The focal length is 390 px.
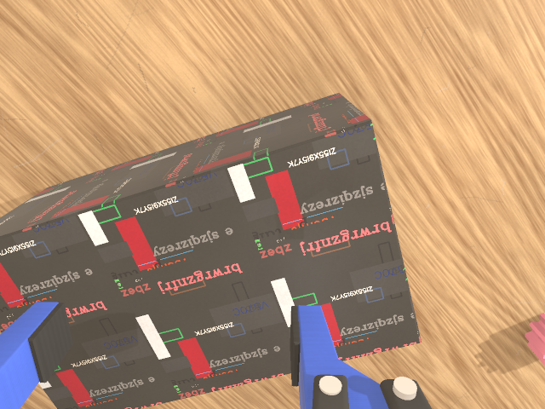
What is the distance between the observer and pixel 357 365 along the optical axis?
246 mm

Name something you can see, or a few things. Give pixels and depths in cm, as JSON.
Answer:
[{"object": "box", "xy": [213, 259], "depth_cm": 13.7}]

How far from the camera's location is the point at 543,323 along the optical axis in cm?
22.8

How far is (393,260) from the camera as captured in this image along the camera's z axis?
5.38 inches

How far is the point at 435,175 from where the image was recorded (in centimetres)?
19.7

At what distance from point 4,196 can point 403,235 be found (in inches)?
8.30

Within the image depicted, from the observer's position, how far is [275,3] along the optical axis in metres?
0.169

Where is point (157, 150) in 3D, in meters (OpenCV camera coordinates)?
(-0.057, -0.027, 0.194)

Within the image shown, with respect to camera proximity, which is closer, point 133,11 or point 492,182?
point 133,11

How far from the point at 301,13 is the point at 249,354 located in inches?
5.66

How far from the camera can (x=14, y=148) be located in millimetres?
194

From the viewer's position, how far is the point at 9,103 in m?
0.186

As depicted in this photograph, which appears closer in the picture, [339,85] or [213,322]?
[213,322]

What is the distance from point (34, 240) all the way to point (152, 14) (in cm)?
10.6

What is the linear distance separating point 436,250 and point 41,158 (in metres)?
0.211

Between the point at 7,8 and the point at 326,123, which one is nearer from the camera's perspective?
the point at 326,123

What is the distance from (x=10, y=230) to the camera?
0.138 m

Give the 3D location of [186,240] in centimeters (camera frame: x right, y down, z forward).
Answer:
(-3.0, 1.2, 13.5)
